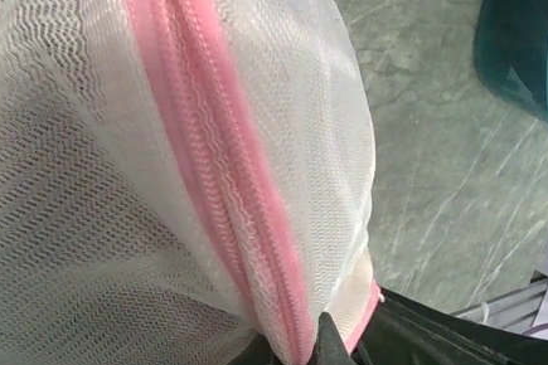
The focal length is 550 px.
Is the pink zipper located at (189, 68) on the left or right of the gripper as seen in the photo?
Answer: Left
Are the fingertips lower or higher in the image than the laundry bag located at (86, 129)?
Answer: Lower
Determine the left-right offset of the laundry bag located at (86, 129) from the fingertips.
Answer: 3.9 cm to the left
